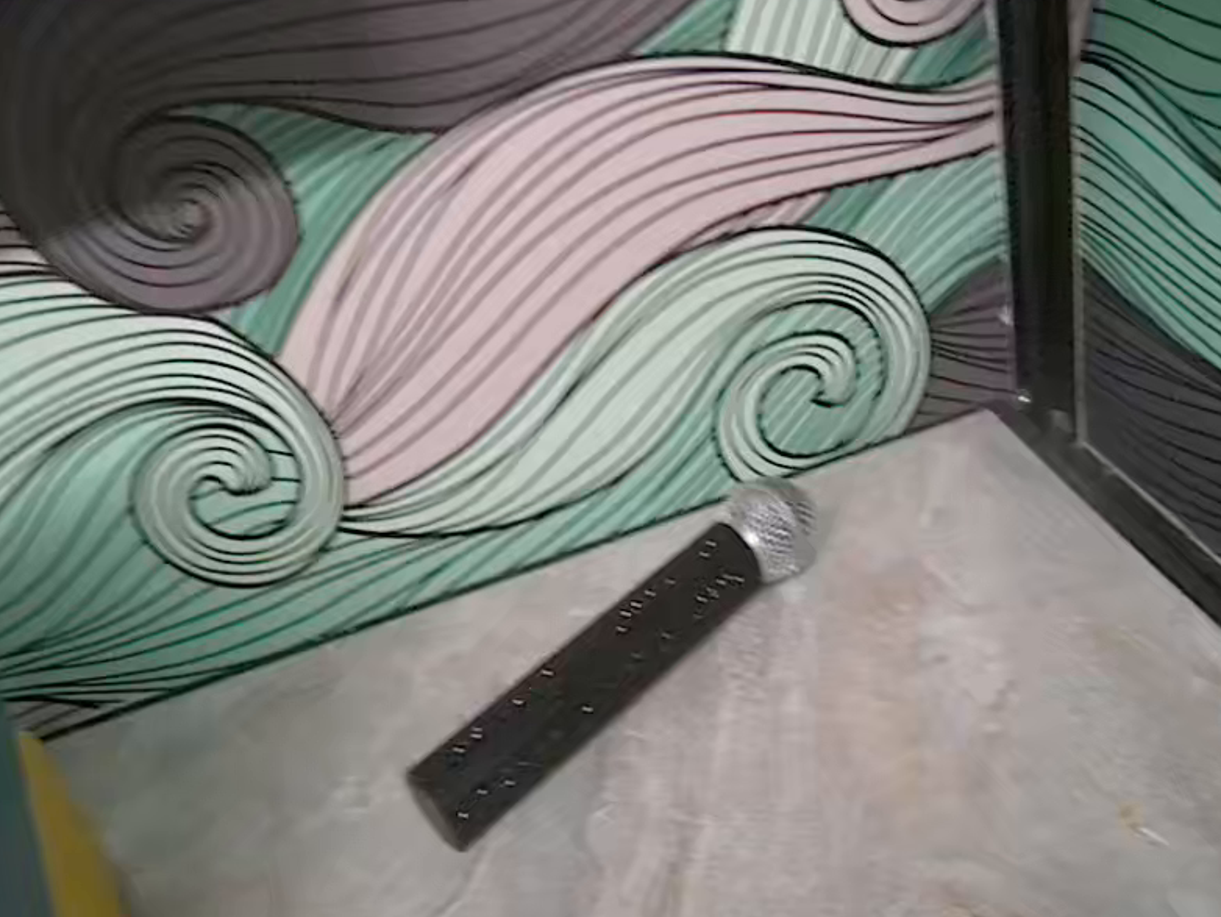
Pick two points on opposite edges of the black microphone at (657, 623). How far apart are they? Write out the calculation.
Real size: about 23.3 cm
Opposite edges: (426, 814), (807, 500)
Size in the image = sqrt((807 - 426)^2 + (814 - 500)^2) = 494 px
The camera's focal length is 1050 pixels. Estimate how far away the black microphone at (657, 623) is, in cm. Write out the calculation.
Depth = focal length * real size / size in the image = 1050 * 23.3 / 494 = 49.5 cm
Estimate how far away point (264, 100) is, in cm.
51.5
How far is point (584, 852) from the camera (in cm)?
42.6
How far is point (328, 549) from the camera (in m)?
0.62
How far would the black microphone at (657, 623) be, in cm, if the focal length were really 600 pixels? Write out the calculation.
Depth = focal length * real size / size in the image = 600 * 23.3 / 494 = 28.3 cm
